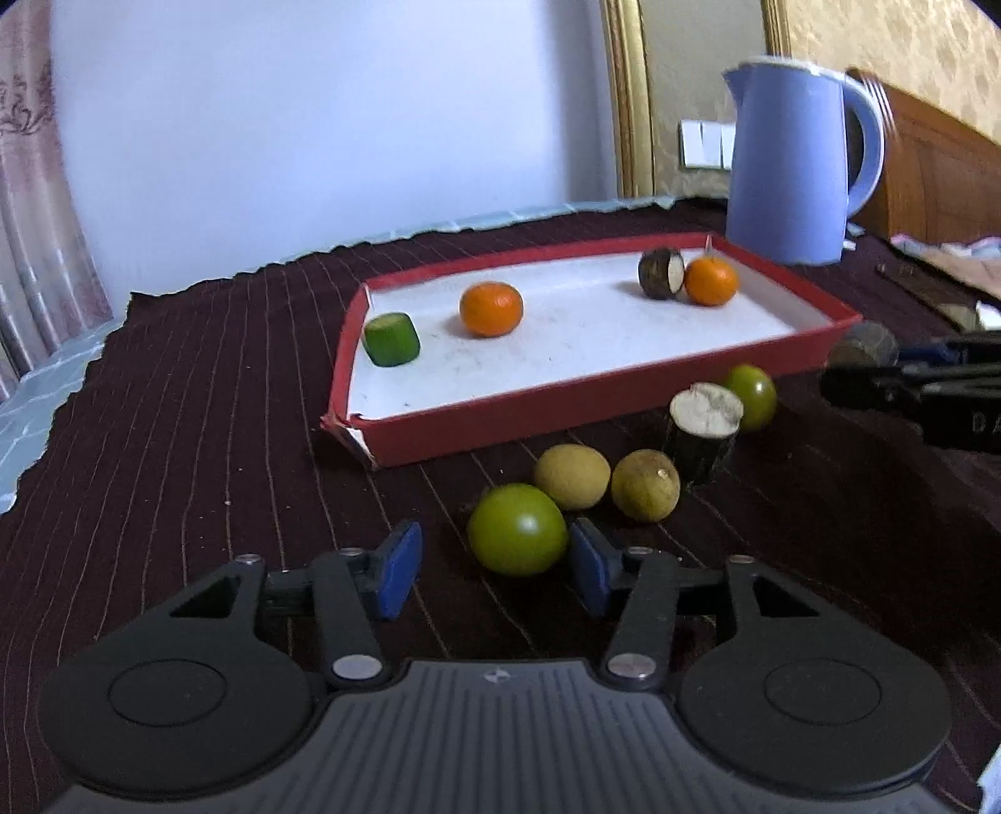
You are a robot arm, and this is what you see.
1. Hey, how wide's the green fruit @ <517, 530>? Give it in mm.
32
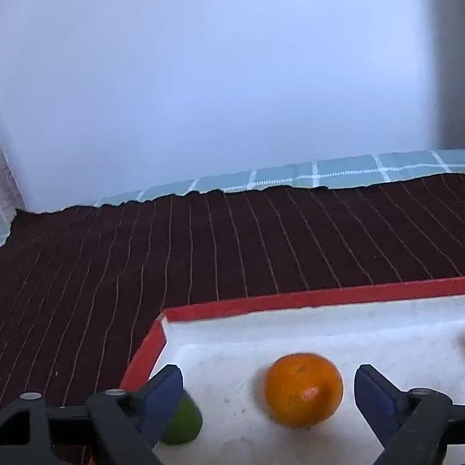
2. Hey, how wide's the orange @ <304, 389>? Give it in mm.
44
